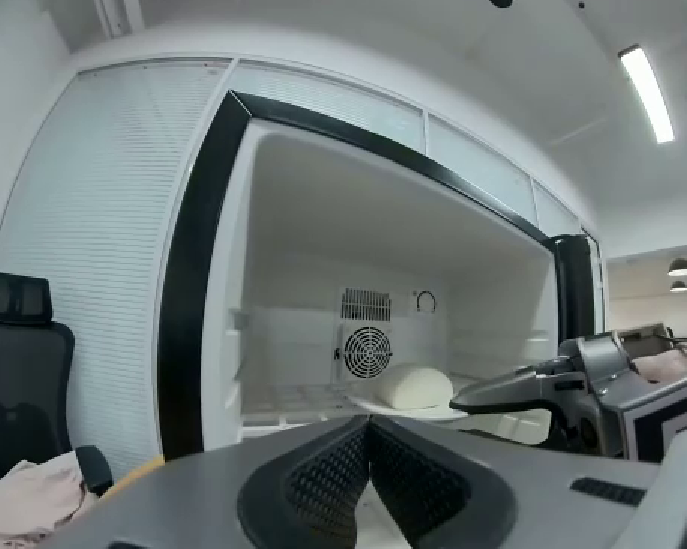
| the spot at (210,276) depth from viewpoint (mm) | 98 |
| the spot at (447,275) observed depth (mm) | 376 |
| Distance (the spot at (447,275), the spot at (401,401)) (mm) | 263 |
